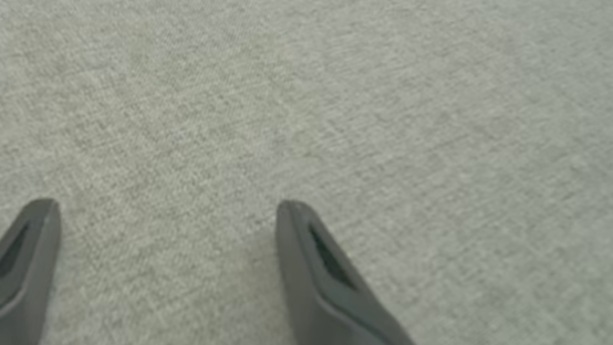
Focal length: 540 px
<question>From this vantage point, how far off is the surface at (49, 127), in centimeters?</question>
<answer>11.2cm.</answer>
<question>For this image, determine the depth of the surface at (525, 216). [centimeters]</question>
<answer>13.6cm.</answer>
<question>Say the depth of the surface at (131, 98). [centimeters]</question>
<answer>12.6cm.</answer>
